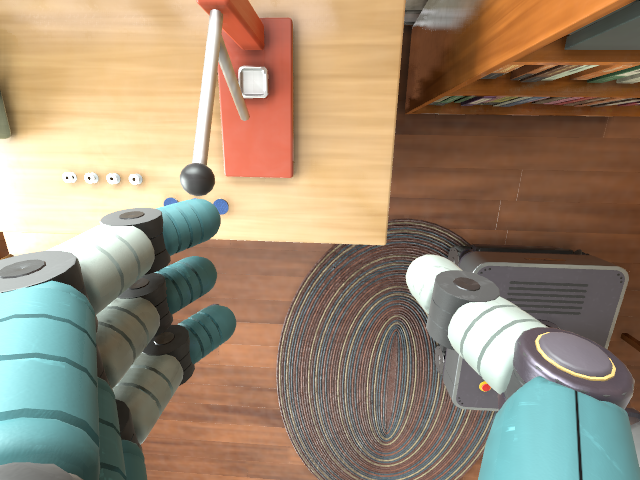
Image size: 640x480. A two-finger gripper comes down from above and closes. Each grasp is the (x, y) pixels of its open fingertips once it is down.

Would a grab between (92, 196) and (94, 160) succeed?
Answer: Yes

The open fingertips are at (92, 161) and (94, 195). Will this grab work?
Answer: Yes

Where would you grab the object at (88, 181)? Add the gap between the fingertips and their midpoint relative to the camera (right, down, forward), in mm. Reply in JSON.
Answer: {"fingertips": [[88, 166], [95, 189]], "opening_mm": 46, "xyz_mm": [-451, -122, 628]}

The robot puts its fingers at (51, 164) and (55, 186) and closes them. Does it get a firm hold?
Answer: No

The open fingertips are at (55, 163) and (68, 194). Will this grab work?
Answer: No

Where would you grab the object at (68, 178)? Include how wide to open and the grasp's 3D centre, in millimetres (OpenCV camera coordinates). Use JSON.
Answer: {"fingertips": [[66, 165], [71, 188]], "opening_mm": 44, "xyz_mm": [-498, -125, 630]}

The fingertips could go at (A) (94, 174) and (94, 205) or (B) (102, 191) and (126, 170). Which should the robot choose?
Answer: B

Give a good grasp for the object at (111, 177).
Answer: [[109, 166], [116, 188]]

